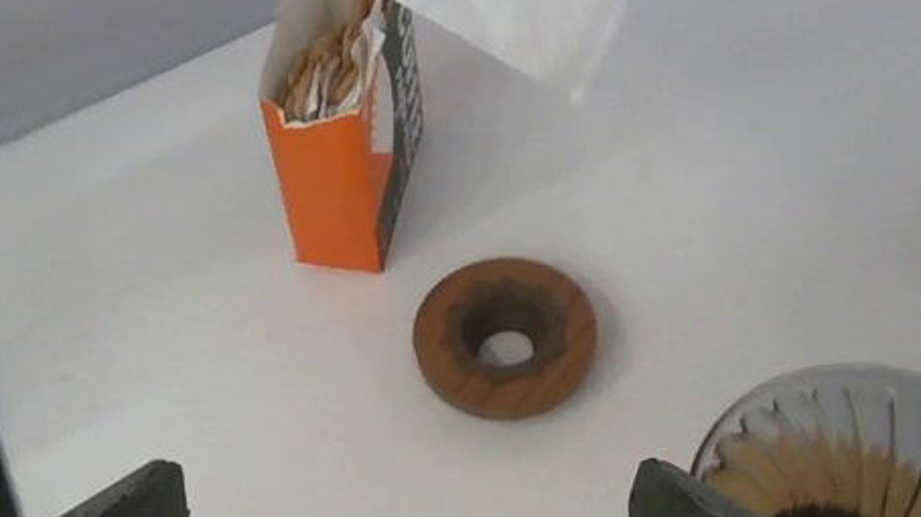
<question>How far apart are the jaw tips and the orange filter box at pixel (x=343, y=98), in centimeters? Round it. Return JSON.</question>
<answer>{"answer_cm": 34}</answer>
